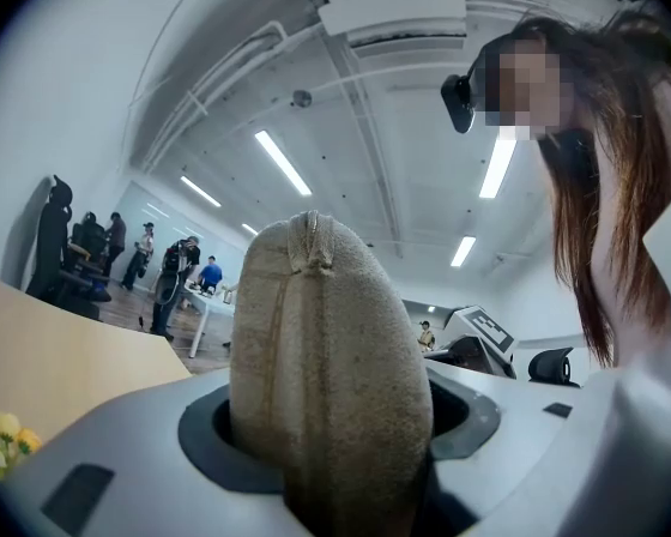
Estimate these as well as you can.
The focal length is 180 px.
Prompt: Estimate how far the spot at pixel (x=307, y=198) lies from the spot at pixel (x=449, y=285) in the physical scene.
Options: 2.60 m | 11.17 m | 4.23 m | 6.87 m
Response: 4.23 m

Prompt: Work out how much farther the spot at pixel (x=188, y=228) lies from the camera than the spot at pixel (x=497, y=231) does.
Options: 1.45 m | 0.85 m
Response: 1.45 m

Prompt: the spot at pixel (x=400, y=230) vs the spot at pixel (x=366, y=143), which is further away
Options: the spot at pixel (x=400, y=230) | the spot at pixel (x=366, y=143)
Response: the spot at pixel (x=400, y=230)

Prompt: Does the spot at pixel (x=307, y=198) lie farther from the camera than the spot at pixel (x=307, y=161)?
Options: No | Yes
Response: Yes

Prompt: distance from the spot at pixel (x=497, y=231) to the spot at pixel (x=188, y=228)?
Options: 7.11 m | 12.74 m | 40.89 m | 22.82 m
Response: 7.11 m

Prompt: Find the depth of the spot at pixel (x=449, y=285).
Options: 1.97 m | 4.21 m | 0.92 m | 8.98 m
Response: 4.21 m

